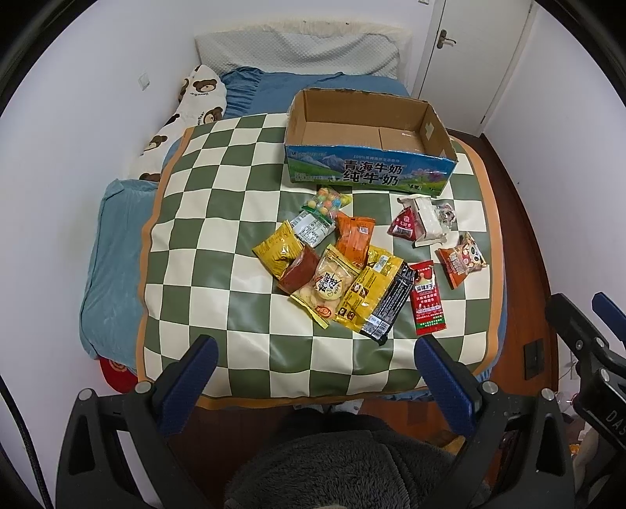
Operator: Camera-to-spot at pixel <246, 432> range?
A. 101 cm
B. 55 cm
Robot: A
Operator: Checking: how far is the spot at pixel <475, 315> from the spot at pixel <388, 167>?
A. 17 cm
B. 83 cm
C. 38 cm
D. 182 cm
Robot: C
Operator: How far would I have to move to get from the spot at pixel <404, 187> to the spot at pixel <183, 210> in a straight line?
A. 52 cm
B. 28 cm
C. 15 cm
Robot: A
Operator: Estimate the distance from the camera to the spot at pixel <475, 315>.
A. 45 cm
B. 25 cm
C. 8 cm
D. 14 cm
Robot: A
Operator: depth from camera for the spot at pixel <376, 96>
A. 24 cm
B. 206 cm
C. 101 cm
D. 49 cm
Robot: D
